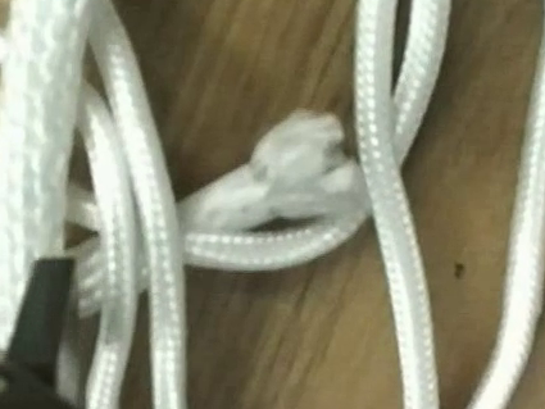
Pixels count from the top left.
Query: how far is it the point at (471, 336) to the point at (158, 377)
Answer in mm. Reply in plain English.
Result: From the point at (471, 336) to the point at (158, 377) it is 64 mm.
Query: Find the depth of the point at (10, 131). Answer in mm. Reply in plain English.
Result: The camera's distance to the point at (10, 131) comes out to 154 mm.
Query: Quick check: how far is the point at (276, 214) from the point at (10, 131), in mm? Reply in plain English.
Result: Between the point at (276, 214) and the point at (10, 131), the distance is 51 mm.
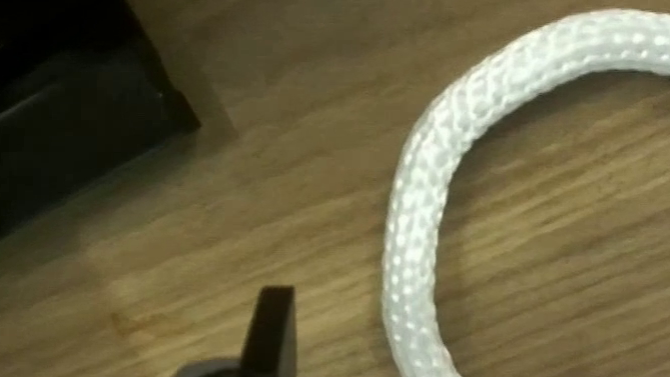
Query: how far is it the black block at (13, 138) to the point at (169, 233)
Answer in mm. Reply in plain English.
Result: From the black block at (13, 138) to the point at (169, 233) it is 46 mm.
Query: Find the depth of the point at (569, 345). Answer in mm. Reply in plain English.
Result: The camera's distance to the point at (569, 345) comes out to 204 mm.
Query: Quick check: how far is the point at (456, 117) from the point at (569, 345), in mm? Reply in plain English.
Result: Between the point at (456, 117) and the point at (569, 345), the distance is 76 mm.
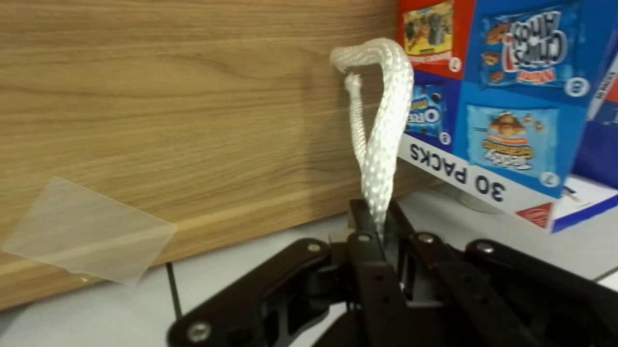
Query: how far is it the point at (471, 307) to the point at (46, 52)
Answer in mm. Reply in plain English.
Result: From the point at (471, 307) to the point at (46, 52) it is 356 mm.
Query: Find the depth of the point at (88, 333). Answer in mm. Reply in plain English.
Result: The camera's distance to the point at (88, 333) comes out to 364 mm.
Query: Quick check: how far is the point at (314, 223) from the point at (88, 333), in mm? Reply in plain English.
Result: Between the point at (314, 223) and the point at (88, 333), the distance is 300 mm.
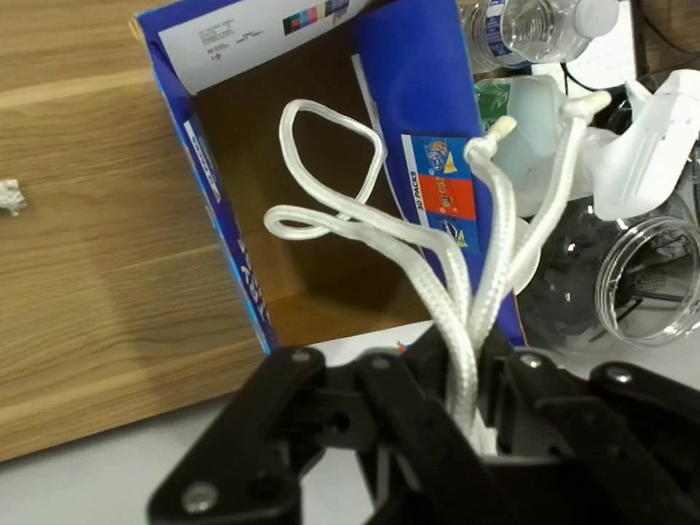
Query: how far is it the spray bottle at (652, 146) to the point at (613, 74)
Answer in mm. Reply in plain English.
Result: From the spray bottle at (652, 146) to the point at (613, 74) it is 277 mm.
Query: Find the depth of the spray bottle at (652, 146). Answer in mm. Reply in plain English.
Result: The camera's distance to the spray bottle at (652, 146) comes out to 318 mm.
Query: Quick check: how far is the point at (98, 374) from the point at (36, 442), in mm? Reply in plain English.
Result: Between the point at (98, 374) and the point at (36, 442), the distance is 90 mm.
